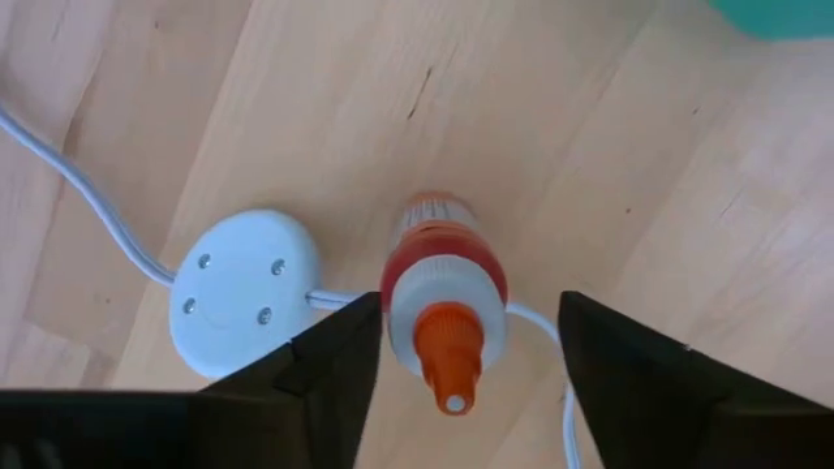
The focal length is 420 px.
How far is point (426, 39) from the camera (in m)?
0.169
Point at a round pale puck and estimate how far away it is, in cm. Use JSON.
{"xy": [244, 293], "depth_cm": 16.3}
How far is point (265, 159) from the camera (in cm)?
17.9
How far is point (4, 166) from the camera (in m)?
0.176
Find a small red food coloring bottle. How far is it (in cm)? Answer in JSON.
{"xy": [441, 282], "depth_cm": 9.7}
